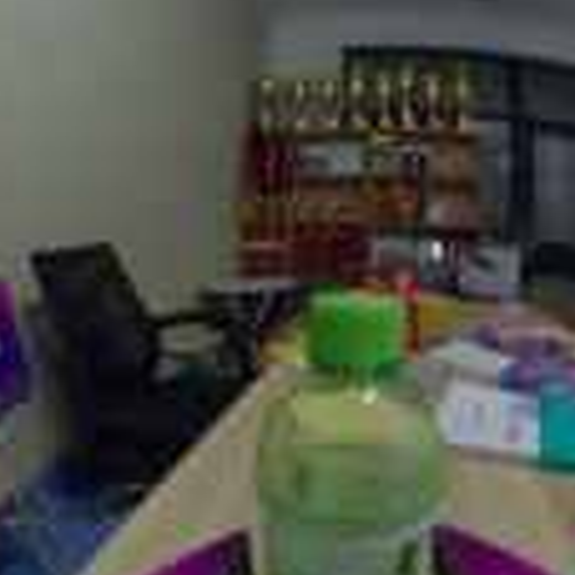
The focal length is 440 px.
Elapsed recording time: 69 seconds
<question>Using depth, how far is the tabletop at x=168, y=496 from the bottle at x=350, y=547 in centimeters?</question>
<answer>31</answer>
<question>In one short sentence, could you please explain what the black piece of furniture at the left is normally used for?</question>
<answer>It is an office chair, normally used for sitting at a desk or table.</answer>
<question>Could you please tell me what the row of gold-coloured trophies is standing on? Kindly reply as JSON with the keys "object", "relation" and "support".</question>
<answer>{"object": "gold-coloured trophies", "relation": "on top of", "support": "wooden shelf unit"}</answer>
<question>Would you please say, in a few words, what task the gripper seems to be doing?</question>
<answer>Grasping a green-capped bottle</answer>
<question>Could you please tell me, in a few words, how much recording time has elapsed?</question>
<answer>69 seconds</answer>
